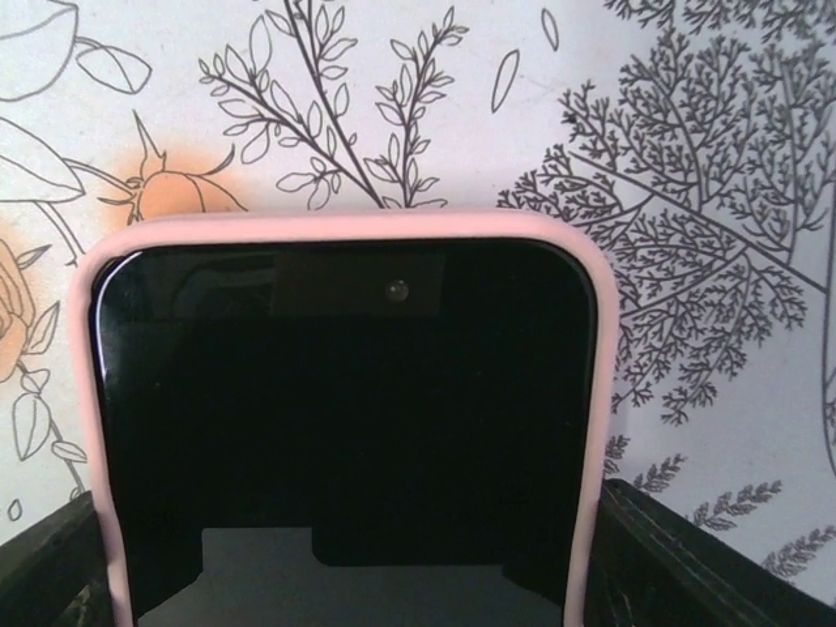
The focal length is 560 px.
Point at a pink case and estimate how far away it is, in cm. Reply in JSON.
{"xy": [487, 222], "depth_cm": 7.3}
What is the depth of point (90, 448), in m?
0.079
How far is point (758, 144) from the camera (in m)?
0.089
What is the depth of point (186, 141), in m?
0.083
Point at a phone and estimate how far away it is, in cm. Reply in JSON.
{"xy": [345, 366], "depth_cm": 7.7}
